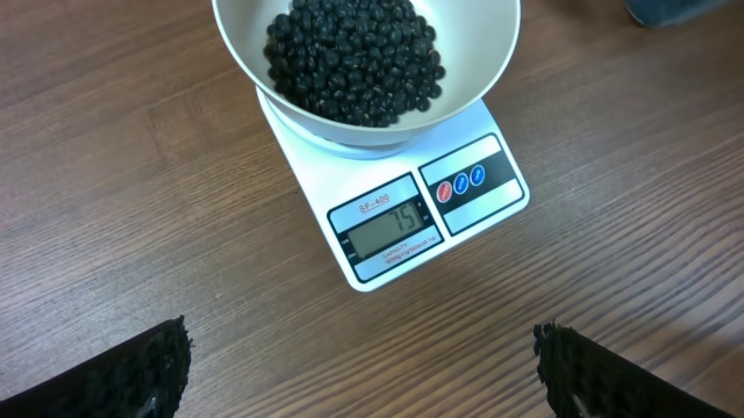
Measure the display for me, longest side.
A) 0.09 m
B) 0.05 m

B)

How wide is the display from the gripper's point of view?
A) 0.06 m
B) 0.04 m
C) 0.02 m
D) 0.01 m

C)

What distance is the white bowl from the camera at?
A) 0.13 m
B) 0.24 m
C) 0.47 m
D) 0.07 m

B)

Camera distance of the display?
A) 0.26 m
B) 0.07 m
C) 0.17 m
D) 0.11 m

A)

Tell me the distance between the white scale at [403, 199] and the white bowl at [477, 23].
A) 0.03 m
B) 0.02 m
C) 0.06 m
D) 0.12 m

D)

